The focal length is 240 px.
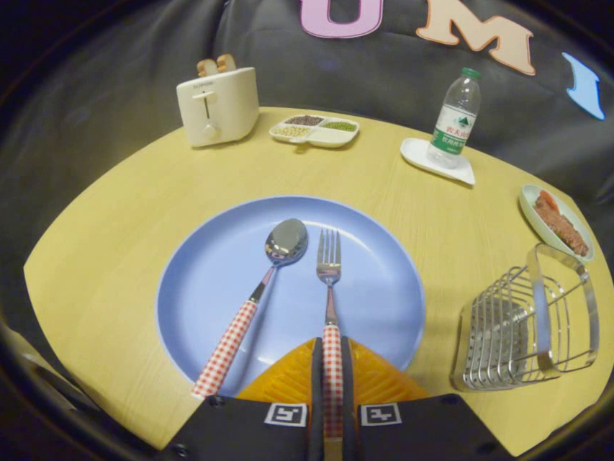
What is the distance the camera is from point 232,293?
0.189 metres

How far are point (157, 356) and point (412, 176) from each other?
41.7 centimetres

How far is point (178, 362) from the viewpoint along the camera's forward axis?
0.120m

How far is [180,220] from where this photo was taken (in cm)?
27.1

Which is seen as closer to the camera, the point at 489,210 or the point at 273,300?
the point at 273,300

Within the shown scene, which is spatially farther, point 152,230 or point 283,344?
point 152,230

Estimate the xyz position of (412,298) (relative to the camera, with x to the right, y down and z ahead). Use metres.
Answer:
(0.081, 0.060, 0.163)

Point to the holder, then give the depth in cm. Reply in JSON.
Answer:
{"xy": [521, 325], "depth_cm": 13.9}

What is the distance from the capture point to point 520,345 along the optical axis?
4.83 inches

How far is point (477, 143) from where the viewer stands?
0.507 meters

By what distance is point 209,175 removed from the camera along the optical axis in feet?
1.109

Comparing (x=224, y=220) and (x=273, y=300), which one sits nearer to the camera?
(x=273, y=300)

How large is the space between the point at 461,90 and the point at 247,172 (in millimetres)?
378

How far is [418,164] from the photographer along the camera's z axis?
0.345 metres

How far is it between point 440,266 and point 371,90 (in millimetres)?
602

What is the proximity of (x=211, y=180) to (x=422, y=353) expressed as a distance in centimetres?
36.1

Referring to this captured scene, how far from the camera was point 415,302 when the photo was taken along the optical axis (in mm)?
158

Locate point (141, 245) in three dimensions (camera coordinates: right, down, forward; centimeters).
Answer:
(-21.1, 1.5, 24.4)

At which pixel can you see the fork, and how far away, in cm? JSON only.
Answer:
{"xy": [329, 282], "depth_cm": 19.4}
